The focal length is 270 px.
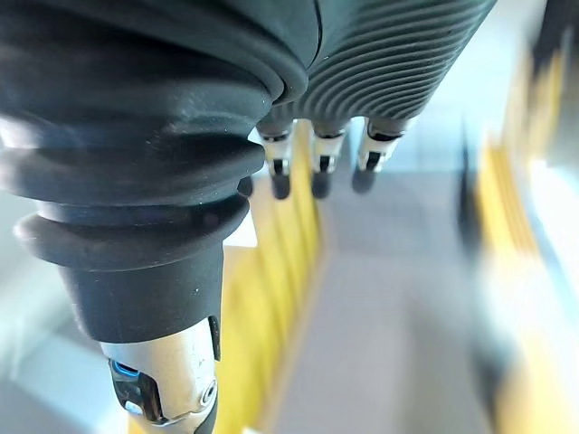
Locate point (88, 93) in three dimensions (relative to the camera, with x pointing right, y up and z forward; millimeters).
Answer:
(-31, 21, 43)

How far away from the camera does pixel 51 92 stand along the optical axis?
0.043 m

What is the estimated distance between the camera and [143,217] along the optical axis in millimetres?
61

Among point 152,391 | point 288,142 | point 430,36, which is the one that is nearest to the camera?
point 430,36

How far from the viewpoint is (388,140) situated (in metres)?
0.132

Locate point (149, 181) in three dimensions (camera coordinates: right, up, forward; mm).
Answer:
(-25, 9, 53)

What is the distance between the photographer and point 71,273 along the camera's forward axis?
0.228 ft

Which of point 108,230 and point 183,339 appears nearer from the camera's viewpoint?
point 108,230

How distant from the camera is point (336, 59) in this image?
68 millimetres

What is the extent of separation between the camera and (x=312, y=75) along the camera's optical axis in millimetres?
74

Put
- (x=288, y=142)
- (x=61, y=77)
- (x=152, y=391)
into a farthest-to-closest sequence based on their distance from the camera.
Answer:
(x=288, y=142) → (x=152, y=391) → (x=61, y=77)

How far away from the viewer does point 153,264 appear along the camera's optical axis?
2.38 inches

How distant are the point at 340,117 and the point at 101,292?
9.2 cm

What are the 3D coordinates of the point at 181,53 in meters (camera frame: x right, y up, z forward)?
(-0.017, 0.030, 0.047)

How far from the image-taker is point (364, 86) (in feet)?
0.263

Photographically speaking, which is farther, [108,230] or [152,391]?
[152,391]

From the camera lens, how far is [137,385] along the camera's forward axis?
0.283 ft

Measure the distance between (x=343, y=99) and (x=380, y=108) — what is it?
0.015 metres

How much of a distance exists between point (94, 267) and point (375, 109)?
9.3 centimetres

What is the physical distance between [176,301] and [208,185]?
0.119 feet

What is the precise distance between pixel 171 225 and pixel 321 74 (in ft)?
0.183

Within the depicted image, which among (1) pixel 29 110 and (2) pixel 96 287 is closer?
(1) pixel 29 110

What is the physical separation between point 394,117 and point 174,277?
0.300 ft
